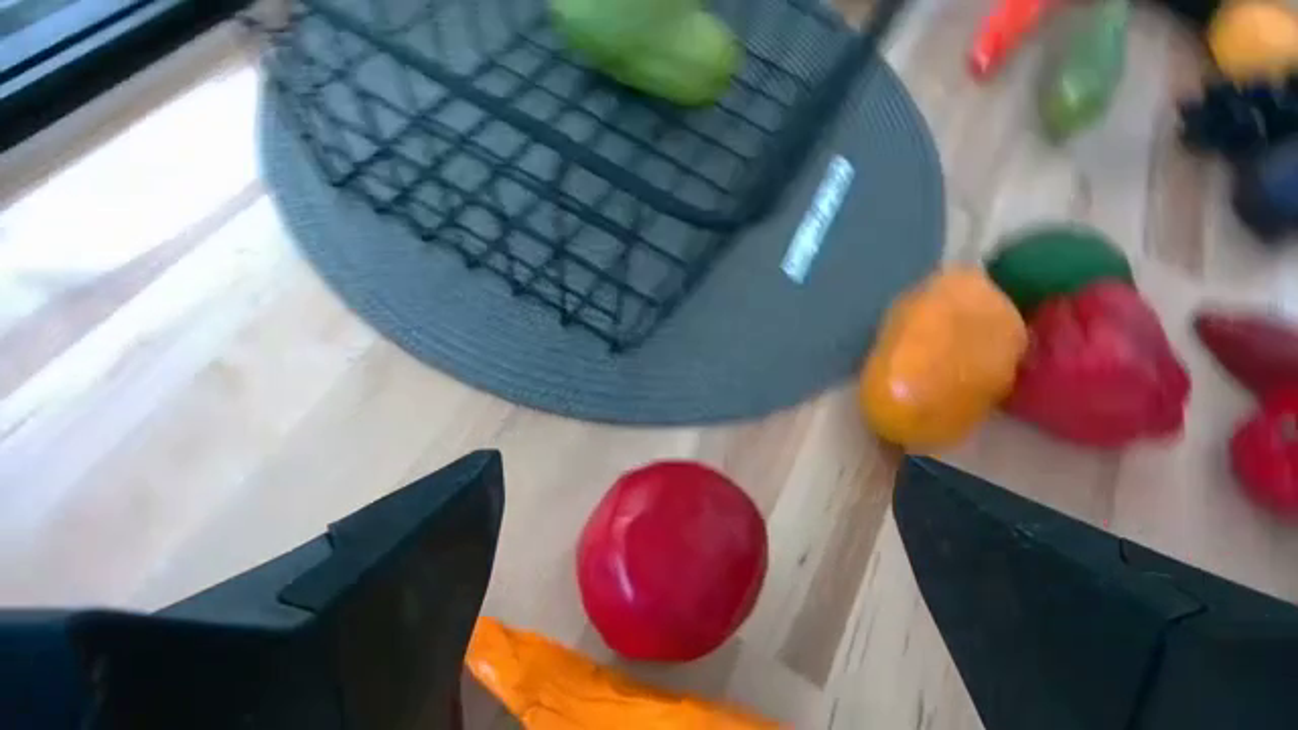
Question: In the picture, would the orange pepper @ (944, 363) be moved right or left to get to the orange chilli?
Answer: Left.

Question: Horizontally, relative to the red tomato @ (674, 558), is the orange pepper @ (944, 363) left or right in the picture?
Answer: Right.

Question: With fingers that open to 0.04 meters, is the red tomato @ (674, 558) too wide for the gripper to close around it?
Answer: Yes.

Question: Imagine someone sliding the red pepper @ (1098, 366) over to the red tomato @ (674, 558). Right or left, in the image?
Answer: Left.

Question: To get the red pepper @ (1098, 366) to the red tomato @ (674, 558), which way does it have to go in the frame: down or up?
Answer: Down.

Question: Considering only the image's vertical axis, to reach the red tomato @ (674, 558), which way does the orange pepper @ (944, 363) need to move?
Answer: Down.

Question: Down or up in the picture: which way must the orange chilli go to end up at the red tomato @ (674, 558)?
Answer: Up.

